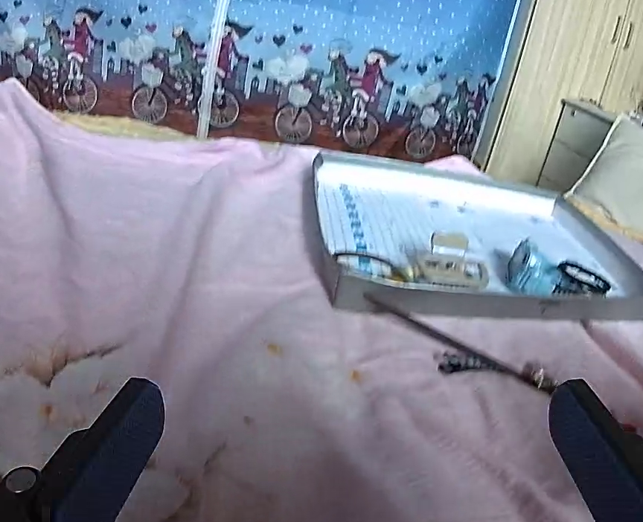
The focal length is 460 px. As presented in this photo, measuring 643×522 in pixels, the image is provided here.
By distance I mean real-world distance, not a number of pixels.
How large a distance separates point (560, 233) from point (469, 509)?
17.90 inches

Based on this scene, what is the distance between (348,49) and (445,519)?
3.437 feet

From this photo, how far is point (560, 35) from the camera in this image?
111.7cm

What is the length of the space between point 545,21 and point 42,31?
1.381m

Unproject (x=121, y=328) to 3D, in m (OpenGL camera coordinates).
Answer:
(-0.118, -0.040, -0.250)

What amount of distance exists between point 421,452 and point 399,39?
1035mm

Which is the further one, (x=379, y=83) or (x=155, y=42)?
(x=379, y=83)

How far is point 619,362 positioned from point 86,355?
0.402m

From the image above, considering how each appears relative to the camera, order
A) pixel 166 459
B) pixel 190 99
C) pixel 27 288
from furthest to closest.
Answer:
pixel 190 99
pixel 27 288
pixel 166 459

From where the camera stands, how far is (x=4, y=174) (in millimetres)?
340

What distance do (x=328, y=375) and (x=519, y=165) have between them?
129.0 centimetres

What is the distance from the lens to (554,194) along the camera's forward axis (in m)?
0.580

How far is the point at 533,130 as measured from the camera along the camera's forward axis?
1276mm

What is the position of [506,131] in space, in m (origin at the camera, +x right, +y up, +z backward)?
(0.561, 0.397, -1.274)

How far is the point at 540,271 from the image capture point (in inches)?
14.71

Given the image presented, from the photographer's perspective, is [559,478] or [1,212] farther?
[1,212]

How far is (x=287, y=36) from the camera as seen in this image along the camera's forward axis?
3.219ft

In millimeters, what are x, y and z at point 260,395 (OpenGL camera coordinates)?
(-32, -68, -223)

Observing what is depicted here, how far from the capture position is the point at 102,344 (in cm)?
23.8

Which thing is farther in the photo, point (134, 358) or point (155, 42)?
point (155, 42)

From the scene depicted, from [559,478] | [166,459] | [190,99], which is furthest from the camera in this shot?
[190,99]

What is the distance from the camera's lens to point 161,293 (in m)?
0.285

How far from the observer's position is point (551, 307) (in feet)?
1.169
